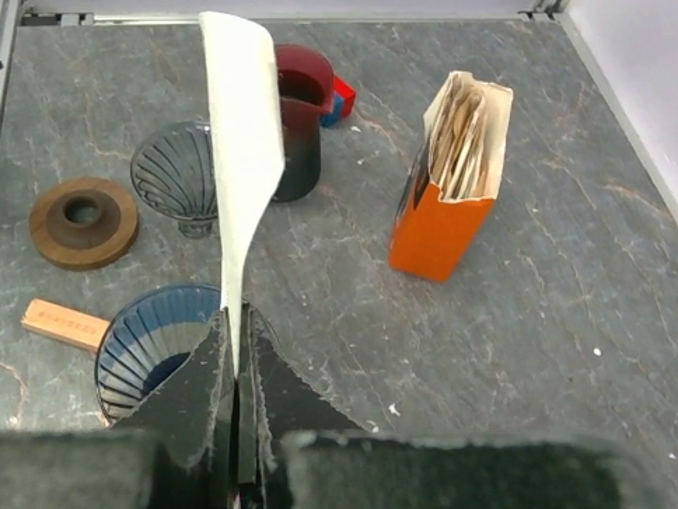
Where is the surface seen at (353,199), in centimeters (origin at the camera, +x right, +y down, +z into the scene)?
(1.3, -5.6, 62.8)

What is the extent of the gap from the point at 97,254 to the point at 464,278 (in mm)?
344

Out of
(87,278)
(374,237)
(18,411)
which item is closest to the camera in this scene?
(18,411)

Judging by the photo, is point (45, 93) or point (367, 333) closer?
point (367, 333)

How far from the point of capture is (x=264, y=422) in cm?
8.1

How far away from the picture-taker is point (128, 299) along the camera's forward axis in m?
0.518

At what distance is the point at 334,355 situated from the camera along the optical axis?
1.743ft

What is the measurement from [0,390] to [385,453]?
0.510 metres

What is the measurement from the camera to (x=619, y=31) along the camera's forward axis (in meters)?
0.804

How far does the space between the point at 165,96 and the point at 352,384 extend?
377 millimetres

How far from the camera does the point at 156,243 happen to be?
0.554 meters

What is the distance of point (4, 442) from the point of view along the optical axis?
31 mm

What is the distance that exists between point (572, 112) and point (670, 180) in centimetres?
12.8

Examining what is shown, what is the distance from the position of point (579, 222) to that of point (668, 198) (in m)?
0.118

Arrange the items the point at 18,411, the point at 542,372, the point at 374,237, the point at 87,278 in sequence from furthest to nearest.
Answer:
the point at 374,237 → the point at 542,372 → the point at 87,278 → the point at 18,411

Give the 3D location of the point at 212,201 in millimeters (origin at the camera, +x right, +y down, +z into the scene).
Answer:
(-120, -50, 559)

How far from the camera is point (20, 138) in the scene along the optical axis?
1.927 feet

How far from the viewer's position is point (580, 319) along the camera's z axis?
60.3 cm

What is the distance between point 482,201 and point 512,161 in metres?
0.234

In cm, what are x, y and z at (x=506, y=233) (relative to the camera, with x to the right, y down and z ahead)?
(16.5, -2.1, 64.1)

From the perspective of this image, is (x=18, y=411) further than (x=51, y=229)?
No

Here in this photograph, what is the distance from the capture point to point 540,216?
66.2cm

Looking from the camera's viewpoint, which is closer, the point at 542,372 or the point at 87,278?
the point at 87,278
